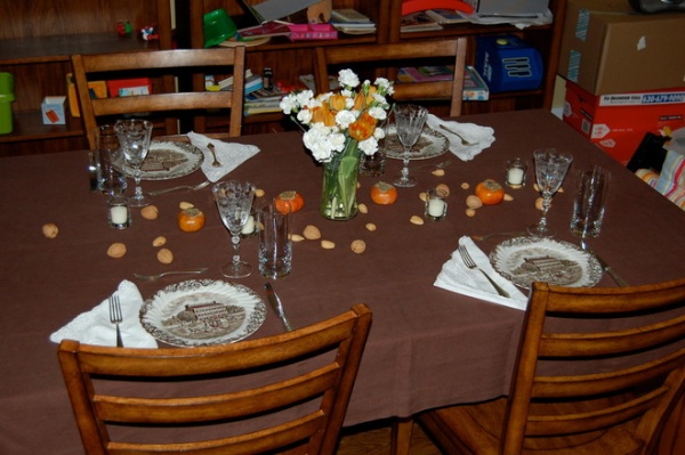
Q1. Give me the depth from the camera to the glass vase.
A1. Roughly 277cm.

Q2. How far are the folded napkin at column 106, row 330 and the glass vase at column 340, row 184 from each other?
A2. Roughly 65cm.

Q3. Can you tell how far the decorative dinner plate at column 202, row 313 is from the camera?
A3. 249cm.

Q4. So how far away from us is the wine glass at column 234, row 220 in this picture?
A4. Looks like 265cm.

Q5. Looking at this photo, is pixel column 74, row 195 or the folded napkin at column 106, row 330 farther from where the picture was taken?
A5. pixel column 74, row 195

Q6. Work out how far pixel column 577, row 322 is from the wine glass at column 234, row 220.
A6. Just about 75cm.

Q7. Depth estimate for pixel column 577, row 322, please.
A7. 252cm, roughly.

